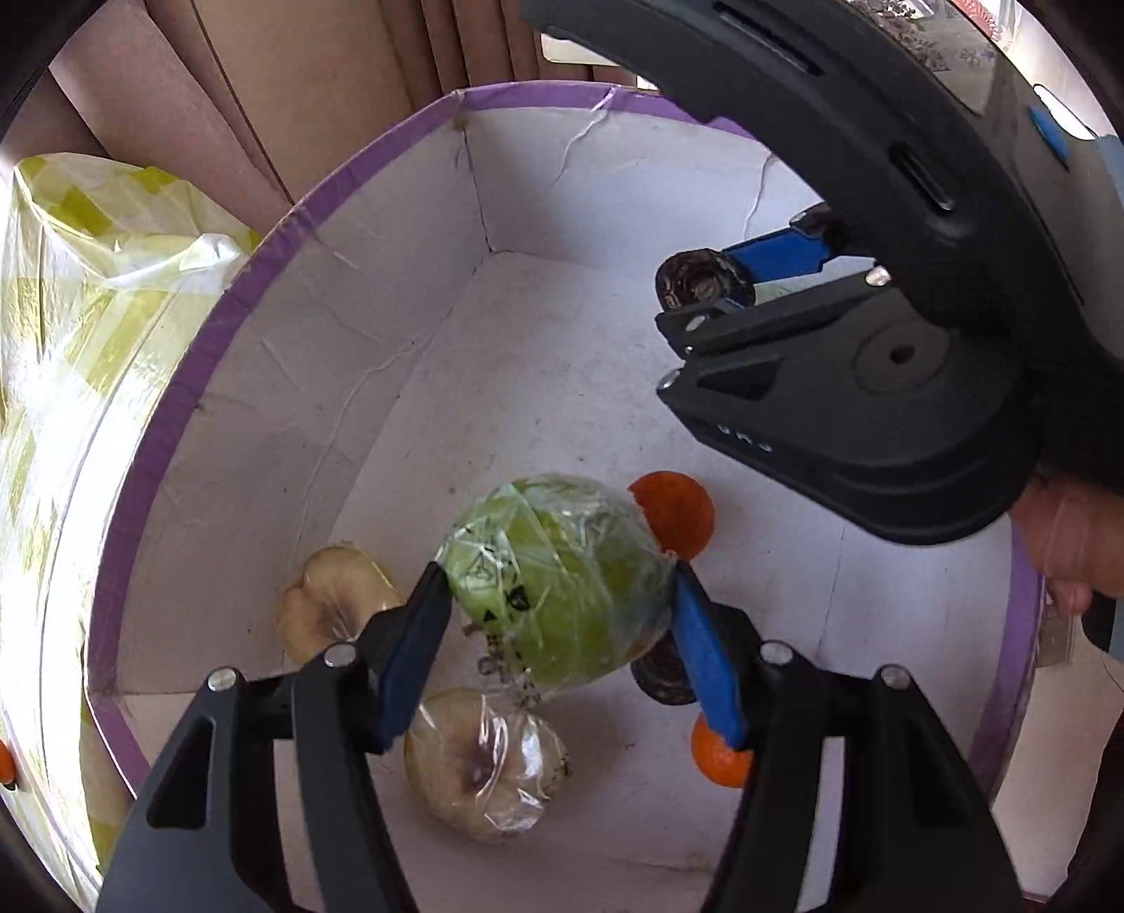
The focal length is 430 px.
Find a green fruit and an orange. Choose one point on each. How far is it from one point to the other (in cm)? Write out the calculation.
Green fruit: at (556, 565), depth: about 9.1 cm
Orange: at (676, 505), depth: about 15.1 cm
Offset across the image: about 4.3 cm
Depth offset = 15.1 - 9.1 = 6.0 cm
Straight-line distance = sqrt(offset across the image^2 + depth offset^2) = sqrt(4.3^2 + 6.0^2) = 7.4 cm
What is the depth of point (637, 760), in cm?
14.5
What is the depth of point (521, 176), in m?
0.20
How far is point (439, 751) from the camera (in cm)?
12.5
